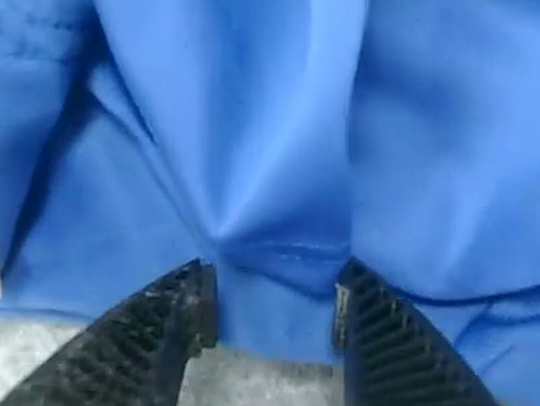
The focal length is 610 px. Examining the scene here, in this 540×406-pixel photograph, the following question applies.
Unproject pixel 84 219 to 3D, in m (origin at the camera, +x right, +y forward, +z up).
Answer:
(-0.043, 0.142, -0.004)

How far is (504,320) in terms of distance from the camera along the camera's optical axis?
0.133m

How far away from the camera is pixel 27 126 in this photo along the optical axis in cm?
13.4

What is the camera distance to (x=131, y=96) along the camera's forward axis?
13.5 cm

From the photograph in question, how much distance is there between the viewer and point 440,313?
13.5 centimetres

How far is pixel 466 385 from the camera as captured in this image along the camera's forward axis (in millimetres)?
95

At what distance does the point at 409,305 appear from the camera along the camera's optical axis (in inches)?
4.49

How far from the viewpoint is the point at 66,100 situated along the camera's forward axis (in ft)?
0.452

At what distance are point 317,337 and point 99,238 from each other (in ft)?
0.179

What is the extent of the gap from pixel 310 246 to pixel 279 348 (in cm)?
2.5

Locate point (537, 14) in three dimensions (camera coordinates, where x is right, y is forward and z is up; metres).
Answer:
(0.052, 0.122, 0.037)

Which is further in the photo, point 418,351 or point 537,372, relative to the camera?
point 537,372

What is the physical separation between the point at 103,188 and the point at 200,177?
28 millimetres

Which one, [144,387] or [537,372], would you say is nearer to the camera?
[144,387]

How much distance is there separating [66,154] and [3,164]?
0.54 inches

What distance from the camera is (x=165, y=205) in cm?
13.9
